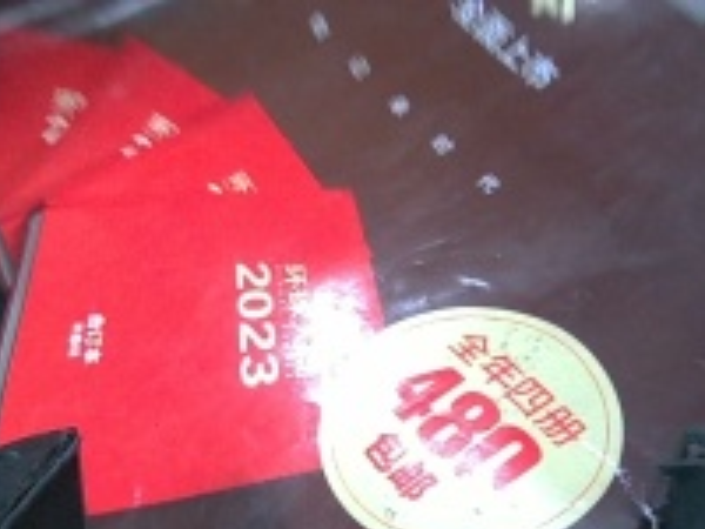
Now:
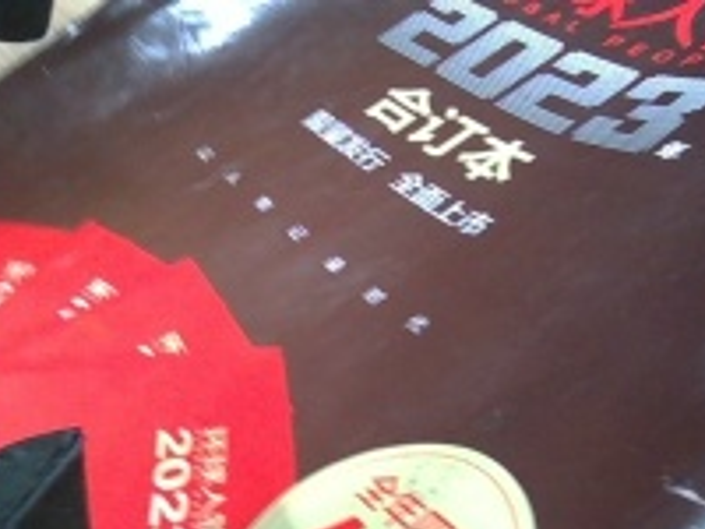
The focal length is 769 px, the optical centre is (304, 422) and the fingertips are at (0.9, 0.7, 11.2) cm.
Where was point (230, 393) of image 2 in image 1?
[305, 234]
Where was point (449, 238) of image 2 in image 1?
[514, 87]
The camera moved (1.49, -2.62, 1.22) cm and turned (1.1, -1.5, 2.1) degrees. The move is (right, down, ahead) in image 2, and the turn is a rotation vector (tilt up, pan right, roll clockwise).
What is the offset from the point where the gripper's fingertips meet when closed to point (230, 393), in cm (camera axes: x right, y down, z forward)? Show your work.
Match in image 1: (305, 234)
Lens distortion: small
Corrected for the turn = (305, 234) rotated by (-1.1, 1.5, -2.1) degrees = (318, 249)
Parallax in y = 249 - 393 = -144 px
Pixels from centre = 249 - 422 = -173 px
Depth = (focal length * move down - pixels from centre * move ahead) / parallax = (769 * (-2.62) - (-173) * 1.22) / (-144) = (-2014.78 - (-211.06)) / (-144) = -1803.72 / (-144) = 12.5 cm
Right of the camera = (x - centre x) * depth / focal length = (230 - 304) * 12.5 / 769 = -1.2 cm
Down from the camera = (y - centre y) * depth / focal length = (393 - 422) * 12.5 / 769 = -0.5 cm
From the fingertips = (right, down, depth) - fingertips = (-1.2, -0.5, 12.5) - (0.9, 0.7, 11.2) = (-2.1, -1.2, 1.3) cm
Would closing now pinch that exact spot? no
